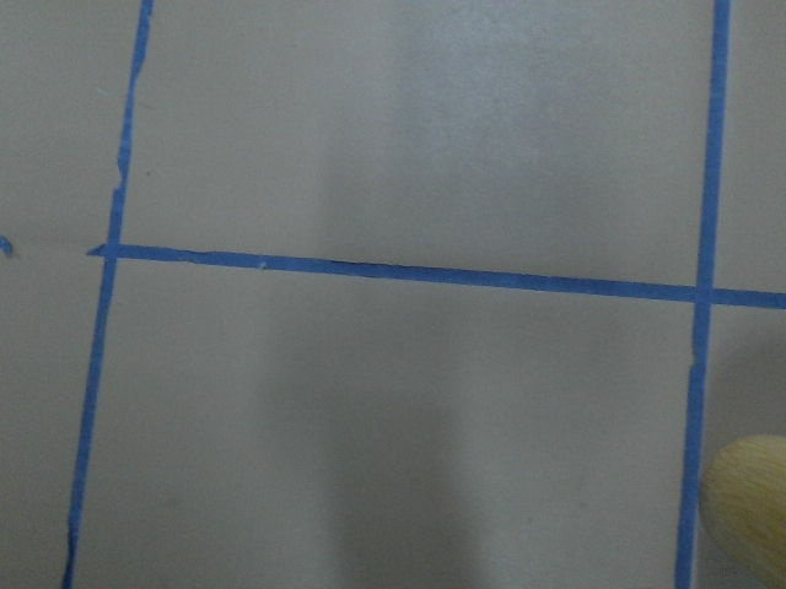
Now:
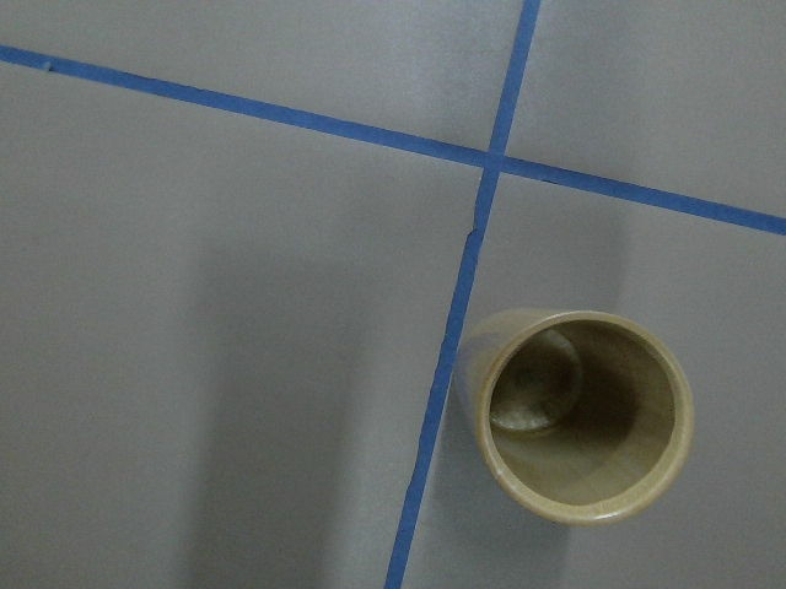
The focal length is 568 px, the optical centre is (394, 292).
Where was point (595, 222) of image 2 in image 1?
out of view
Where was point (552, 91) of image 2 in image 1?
[747, 221]
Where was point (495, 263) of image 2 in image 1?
[722, 393]
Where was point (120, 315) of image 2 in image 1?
[363, 489]
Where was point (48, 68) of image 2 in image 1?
[264, 266]
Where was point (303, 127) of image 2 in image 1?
[511, 288]
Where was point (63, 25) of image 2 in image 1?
[272, 225]
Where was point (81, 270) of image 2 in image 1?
[319, 450]
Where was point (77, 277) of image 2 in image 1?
[317, 457]
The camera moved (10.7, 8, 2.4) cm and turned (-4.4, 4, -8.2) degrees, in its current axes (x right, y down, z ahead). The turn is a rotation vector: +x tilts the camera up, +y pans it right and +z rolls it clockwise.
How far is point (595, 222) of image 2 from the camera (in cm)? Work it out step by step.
In image 1: out of view, so can't triangulate
Estimated depth ~ 34.1 cm
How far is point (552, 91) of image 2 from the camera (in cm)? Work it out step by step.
In image 1: (747, 221)
Lens distortion: small
Without the rotation = (747, 221) rotated by (4.4, -4, 8.2) degrees = (706, 227)
Parallax in x = 706 - 552 = 154 px
Pixels from centre = 706 - 394 = 312 px
Depth = (focal length * move right - pixels from centre * move ahead) / parallax = (568 * 10.7 - 312 * 2.4) / 154 = (6077.6 - 748.8) / 154 = 5328.8 / 154 = 34.6 cm
